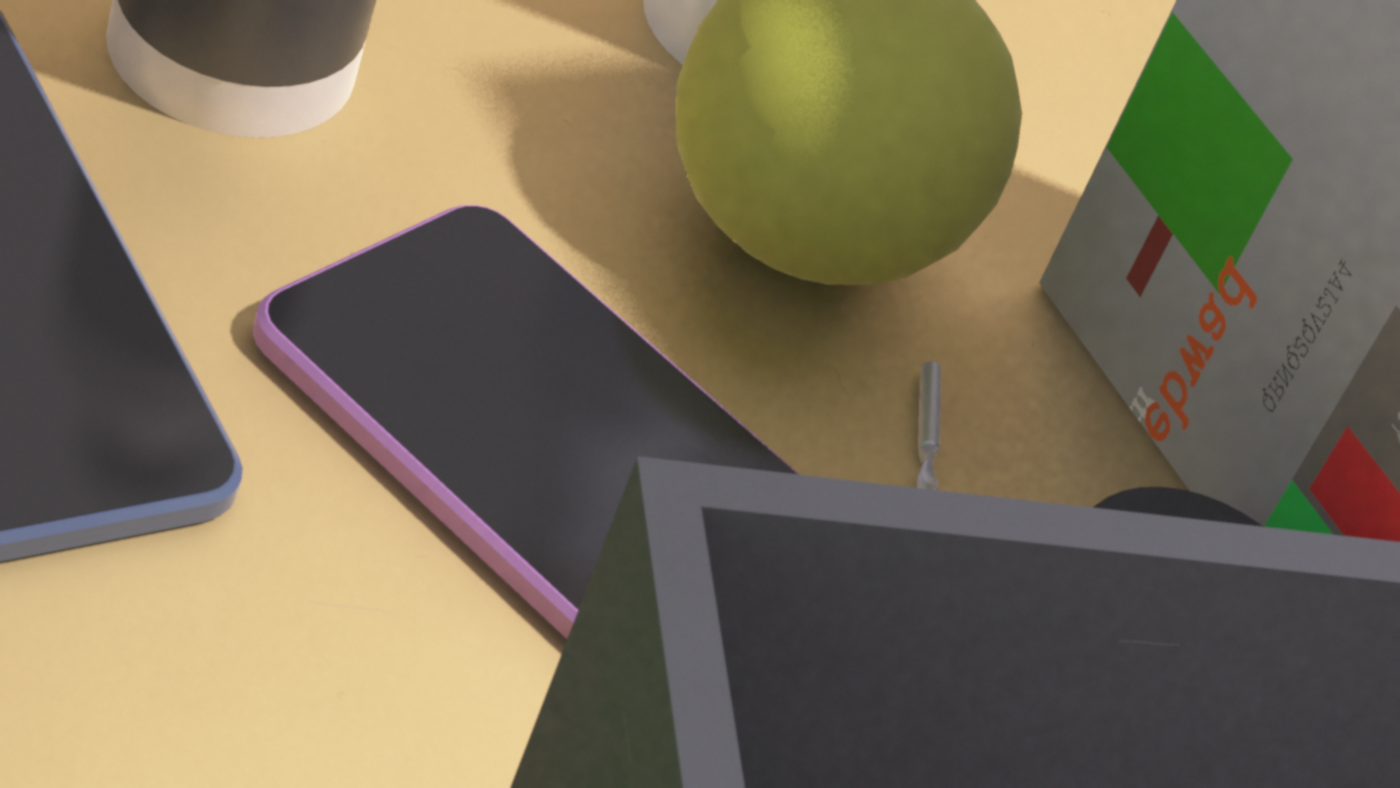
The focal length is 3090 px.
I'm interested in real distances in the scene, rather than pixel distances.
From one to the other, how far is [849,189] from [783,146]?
0.056 ft

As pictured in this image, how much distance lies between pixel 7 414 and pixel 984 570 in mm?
212

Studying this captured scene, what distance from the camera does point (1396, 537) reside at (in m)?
0.643

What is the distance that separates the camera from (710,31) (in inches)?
27.03

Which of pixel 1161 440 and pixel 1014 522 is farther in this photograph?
pixel 1161 440

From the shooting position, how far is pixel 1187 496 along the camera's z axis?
2.197 ft

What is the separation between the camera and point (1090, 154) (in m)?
0.781

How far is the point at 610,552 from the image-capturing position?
493 mm

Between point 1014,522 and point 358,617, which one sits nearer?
point 1014,522

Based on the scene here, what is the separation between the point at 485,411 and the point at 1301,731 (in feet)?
0.624

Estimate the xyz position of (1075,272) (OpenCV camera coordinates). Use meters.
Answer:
(0.088, -0.029, 0.724)

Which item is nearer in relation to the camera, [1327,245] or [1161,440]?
[1327,245]

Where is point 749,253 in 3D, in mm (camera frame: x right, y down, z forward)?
(11, -32, 702)

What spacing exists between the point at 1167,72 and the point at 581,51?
0.149 meters

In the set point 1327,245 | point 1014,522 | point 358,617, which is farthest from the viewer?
point 1327,245

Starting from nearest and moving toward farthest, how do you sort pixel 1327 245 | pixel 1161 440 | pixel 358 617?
pixel 358 617
pixel 1327 245
pixel 1161 440

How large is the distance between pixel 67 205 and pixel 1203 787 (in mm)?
269

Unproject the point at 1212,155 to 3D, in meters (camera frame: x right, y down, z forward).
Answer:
(0.112, -0.052, 0.676)

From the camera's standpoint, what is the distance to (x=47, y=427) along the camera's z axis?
0.606m

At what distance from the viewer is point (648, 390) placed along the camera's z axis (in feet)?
2.171

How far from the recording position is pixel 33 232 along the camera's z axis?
2.110ft

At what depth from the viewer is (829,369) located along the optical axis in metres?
0.695

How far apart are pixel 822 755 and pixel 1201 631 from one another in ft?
0.223
